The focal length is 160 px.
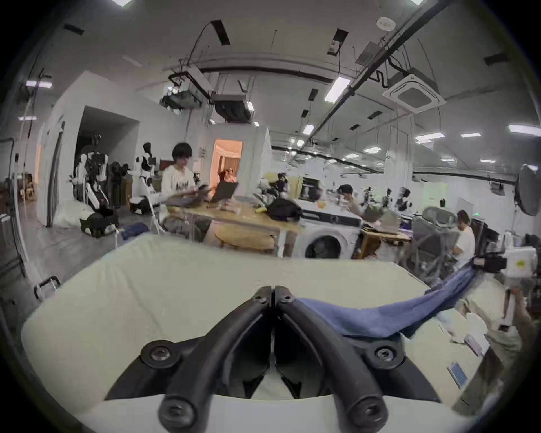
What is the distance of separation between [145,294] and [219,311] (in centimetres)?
28.1

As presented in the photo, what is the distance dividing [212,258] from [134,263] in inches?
16.28

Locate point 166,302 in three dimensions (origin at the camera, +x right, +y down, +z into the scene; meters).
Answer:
(-0.360, 0.293, 0.429)

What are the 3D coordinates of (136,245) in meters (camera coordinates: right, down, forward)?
(-0.753, 0.159, 0.684)

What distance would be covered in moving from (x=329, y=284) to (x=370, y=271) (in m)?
0.45

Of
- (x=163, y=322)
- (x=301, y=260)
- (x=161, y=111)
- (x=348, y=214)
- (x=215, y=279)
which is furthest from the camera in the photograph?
(x=161, y=111)

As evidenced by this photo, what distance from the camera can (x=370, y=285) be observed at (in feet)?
2.50

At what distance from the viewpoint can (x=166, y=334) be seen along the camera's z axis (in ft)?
1.01

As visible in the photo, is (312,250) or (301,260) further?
(312,250)

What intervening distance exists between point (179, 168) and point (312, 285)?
4.955ft

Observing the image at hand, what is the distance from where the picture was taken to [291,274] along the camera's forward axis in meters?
0.81

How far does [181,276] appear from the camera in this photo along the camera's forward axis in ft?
1.94

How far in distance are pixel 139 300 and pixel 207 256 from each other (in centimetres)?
45.3

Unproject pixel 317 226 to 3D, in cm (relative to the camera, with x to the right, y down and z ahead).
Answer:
(39.8, 7.7, 133.5)

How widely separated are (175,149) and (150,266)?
4.133 feet

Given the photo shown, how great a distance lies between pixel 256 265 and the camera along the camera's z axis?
838 millimetres

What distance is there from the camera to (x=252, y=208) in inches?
55.04

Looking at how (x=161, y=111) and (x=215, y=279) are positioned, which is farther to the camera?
(x=161, y=111)

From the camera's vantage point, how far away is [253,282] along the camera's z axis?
2.227 ft

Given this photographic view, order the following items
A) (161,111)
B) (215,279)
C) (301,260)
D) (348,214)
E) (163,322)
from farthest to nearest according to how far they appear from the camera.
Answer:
(161,111), (348,214), (301,260), (215,279), (163,322)

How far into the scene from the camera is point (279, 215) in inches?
48.96

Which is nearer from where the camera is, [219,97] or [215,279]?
[215,279]

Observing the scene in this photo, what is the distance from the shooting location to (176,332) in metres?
0.33
